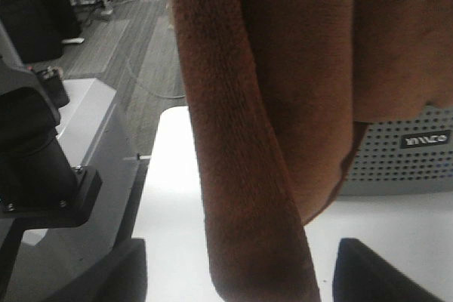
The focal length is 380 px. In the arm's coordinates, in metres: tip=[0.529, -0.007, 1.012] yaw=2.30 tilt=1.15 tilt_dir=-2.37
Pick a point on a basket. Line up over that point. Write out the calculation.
Basket: pixel (421, 147)
Spot straight below the gripper: below the picture
Offset right in the picture ≈ 0.203 m
Offset up in the picture ≈ 0.272 m
Picture right, in the arm's axes = (cos(yaw), sin(yaw)) = (cos(2.30), sin(2.30)) = (-0.666, 0.746)
Picture up, in the arm's axes = (-sin(yaw), cos(yaw)) = (-0.746, -0.666)
Move = offset right × picture right + offset up × picture up = 0.203 × (-0.666, 0.746) + 0.272 × (-0.746, -0.666) = (-0.338, -0.030) m
Goal = tip + move = (0.529, -0.007) + (-0.338, -0.030) = (0.191, -0.037) m
Length of the move = √((-0.338)² + (-0.030)²) = 0.339 m
Lined up before the move (within 0.02 m)? 0.339 ≥ 0.02, so no
